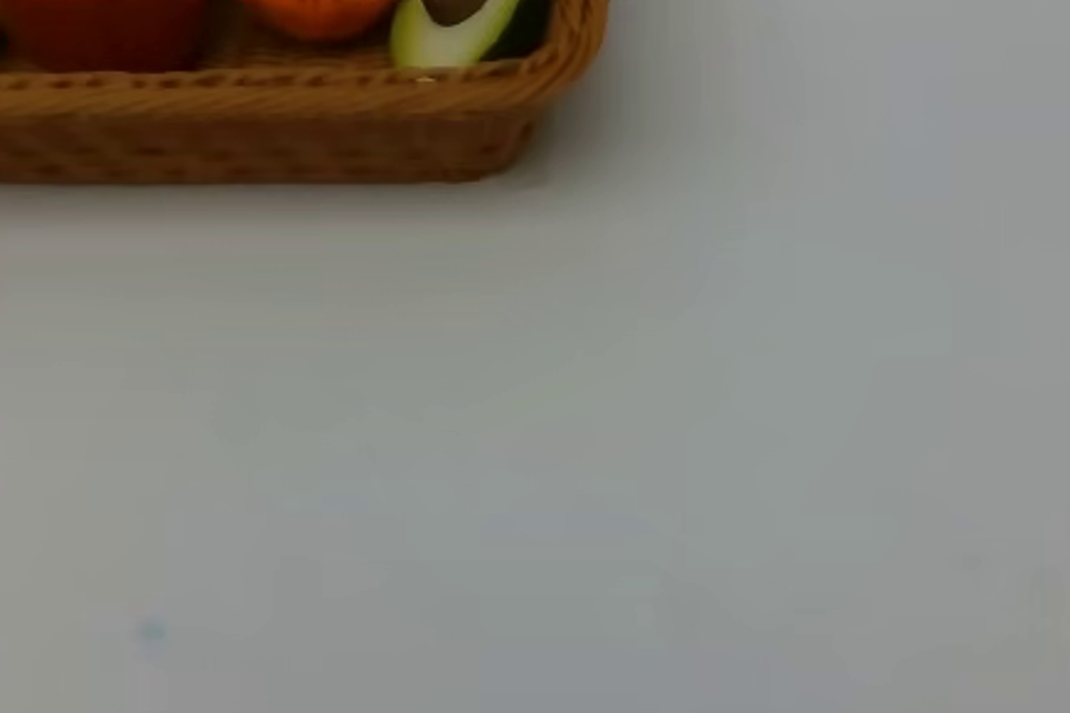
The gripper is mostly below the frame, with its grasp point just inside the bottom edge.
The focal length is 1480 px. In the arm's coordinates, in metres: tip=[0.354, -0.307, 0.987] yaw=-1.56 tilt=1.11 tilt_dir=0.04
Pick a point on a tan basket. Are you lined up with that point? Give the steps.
Tan basket: at (183, 133)
Where the gripper would land if it went straight down: below the image
Gap right in the image ≈ -0.118 m
Gap up in the image ≈ 0.337 m
Image right, in the arm's axes = (cos(yaw), sin(yaw)) = (cos(-1.56), sin(-1.56)) = (0.011, -1.000)
Image up, in the arm's axes = (-sin(yaw), cos(yaw)) = (1.000, 0.011)
Move = gap right * image right + gap up * image up = -0.118 * (0.011, -1.000) + 0.337 * (1.000, 0.011) = (0.336, 0.122) m
Target = tip + move = (0.354, -0.307) + (0.336, 0.122) = (0.690, -0.185) m
Length of the move = sqrt(0.336^2 + 0.122^2) = 0.357 m
Lined up (within 0.02 m)? 0.357 >= 0.02, so no
